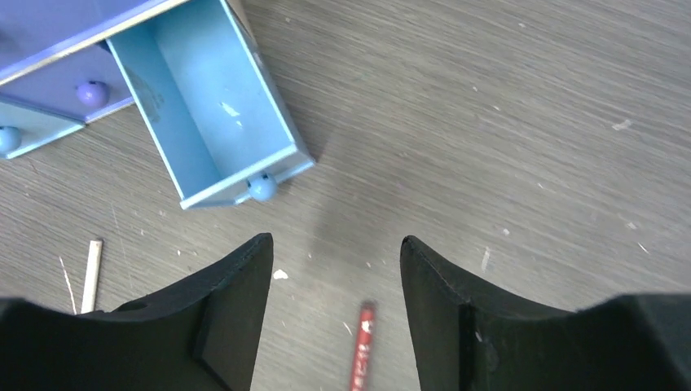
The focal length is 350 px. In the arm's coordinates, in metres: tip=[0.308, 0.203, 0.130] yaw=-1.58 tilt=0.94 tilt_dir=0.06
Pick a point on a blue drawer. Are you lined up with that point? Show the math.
Blue drawer: pixel (209, 102)
Going straight down, the gripper lands at: (349, 233)
Offset right in the picture ≈ -0.108 m
Offset up in the picture ≈ 0.101 m
Picture right, in the arm's axes = (cos(yaw), sin(yaw)) = (cos(-1.58), sin(-1.58)) = (-0.009, -1.000)
Picture up, in the arm's axes = (-sin(yaw), cos(yaw)) = (1.000, -0.009)
Move = offset right × picture right + offset up × picture up = -0.108 × (-0.009, -1.000) + 0.101 × (1.000, -0.009) = (0.102, 0.107) m
Goal = tip + move = (0.308, 0.203) + (0.102, 0.107) = (0.410, 0.310) m
Distance to move = √(0.102² + 0.107²) = 0.148 m
Lined up (within 0.02 m)? 0.148 ≥ 0.02, so no
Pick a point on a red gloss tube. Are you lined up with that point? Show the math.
Red gloss tube: pixel (366, 329)
Going straight down, the gripper lands at: (349, 233)
Offset right in the picture ≈ 0.013 m
Offset up in the picture ≈ -0.069 m
Picture right, in the arm's axes = (cos(yaw), sin(yaw)) = (cos(-1.58), sin(-1.58)) = (-0.009, -1.000)
Picture up, in the arm's axes = (-sin(yaw), cos(yaw)) = (1.000, -0.009)
Move = offset right × picture right + offset up × picture up = 0.013 × (-0.009, -1.000) + (-0.069) × (1.000, -0.009) = (-0.069, -0.012) m
Goal = tip + move = (0.308, 0.203) + (-0.069, -0.012) = (0.239, 0.191) m
Distance to move = √((-0.069)² + (-0.012)²) = 0.070 m
Lined up (within 0.02 m)? 0.070 ≥ 0.02, so no
